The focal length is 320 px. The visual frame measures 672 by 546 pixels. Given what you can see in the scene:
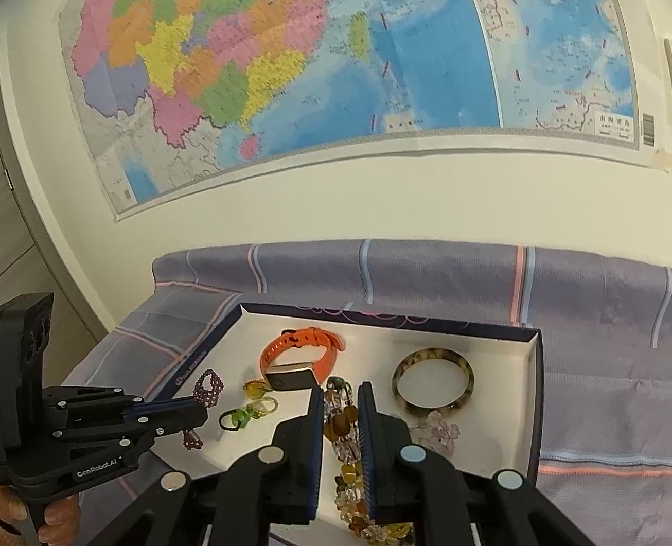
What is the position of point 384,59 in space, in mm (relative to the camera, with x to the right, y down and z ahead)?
(42, -194, 235)

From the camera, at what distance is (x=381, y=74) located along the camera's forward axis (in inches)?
9.64

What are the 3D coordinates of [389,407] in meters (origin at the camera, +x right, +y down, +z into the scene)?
(0.039, 0.096, 0.210)

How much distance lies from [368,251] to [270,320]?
0.419 feet

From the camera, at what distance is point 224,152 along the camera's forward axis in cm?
37.9

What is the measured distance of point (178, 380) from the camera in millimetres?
264

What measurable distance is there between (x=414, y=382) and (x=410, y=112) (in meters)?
0.232

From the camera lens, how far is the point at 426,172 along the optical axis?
283 mm

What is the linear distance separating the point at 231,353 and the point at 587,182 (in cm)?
38.3

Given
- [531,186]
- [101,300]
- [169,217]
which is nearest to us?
[531,186]

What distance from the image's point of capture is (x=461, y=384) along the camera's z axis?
0.685 ft

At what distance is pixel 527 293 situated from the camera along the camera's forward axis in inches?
10.38

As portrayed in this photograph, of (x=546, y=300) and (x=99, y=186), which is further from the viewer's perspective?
(x=99, y=186)

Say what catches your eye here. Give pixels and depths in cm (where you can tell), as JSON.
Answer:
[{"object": "big colored map", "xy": [311, 65], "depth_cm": 26.4}, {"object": "long bead string", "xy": [345, 425]}]

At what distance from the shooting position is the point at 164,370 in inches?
12.29

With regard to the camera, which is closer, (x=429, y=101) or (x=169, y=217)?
(x=429, y=101)

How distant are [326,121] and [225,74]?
5.80 inches

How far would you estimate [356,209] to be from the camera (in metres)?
0.342
